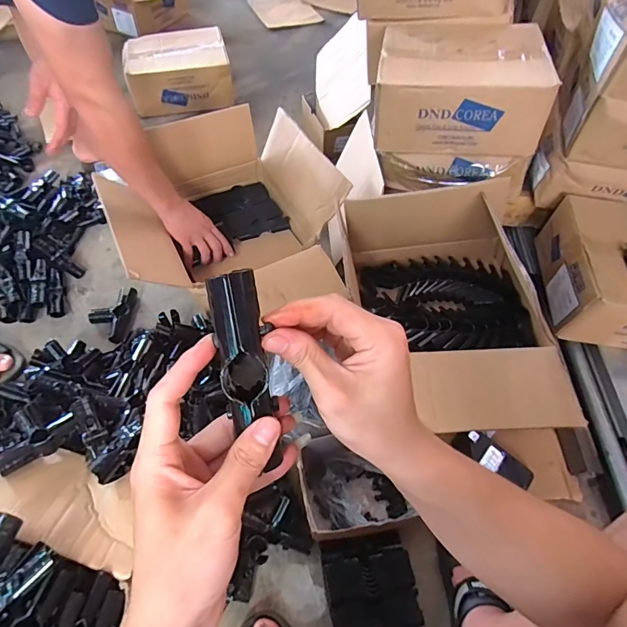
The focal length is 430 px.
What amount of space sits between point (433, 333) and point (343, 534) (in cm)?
36.7

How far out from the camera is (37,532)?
0.583 meters

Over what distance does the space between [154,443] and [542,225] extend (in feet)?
3.403

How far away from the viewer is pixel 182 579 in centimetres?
21.9

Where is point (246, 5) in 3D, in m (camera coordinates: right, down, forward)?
(-0.319, -1.479, 2.030)

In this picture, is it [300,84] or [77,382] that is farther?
[300,84]

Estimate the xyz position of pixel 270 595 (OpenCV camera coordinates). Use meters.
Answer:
(-0.067, 0.442, 0.669)

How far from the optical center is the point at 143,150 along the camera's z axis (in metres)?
0.807

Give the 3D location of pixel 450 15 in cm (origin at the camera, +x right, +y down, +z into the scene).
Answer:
(30.8, -66.9, 95.1)

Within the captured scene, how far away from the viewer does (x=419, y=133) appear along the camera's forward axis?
857 mm

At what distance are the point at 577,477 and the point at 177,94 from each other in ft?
4.991

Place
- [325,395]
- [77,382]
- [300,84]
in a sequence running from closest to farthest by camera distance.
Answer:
[325,395]
[77,382]
[300,84]

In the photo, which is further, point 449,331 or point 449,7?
point 449,7

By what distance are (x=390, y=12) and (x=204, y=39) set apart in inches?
29.60

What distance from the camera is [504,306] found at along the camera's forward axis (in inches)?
31.19

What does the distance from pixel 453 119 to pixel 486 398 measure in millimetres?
539

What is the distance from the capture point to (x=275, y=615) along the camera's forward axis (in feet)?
2.117

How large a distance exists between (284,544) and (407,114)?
0.805m

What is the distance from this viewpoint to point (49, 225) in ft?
3.498

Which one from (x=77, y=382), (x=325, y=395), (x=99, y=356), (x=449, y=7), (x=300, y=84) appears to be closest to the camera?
(x=325, y=395)

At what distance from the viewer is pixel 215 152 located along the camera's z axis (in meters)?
1.038

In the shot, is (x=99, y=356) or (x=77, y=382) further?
(x=99, y=356)

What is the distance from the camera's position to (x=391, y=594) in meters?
0.632
